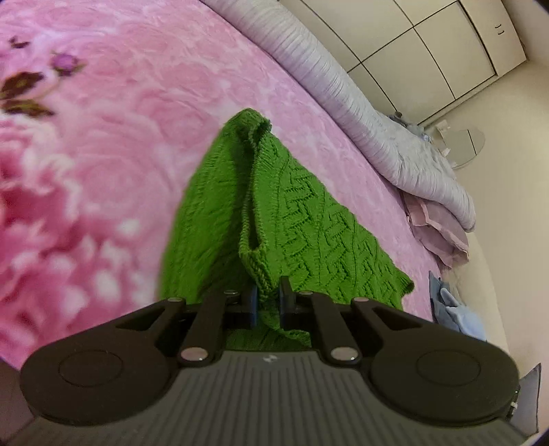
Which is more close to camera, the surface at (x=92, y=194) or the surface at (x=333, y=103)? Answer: the surface at (x=92, y=194)
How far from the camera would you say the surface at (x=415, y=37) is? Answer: approx. 137.8 centimetres
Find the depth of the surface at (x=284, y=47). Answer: approx. 60.0 centimetres
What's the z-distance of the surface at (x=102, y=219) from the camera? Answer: approx. 13.5 centimetres
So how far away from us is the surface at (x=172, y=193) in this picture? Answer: approx. 19.0 centimetres
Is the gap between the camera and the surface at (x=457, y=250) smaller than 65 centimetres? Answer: no
